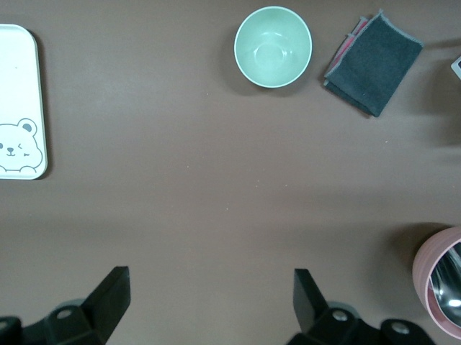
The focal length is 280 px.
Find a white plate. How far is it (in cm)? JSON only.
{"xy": [23, 145], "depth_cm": 50.7}
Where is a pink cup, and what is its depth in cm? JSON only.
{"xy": [431, 251], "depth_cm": 46.2}
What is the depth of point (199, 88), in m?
0.491
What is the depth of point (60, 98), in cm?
49.6
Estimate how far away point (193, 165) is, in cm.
51.3
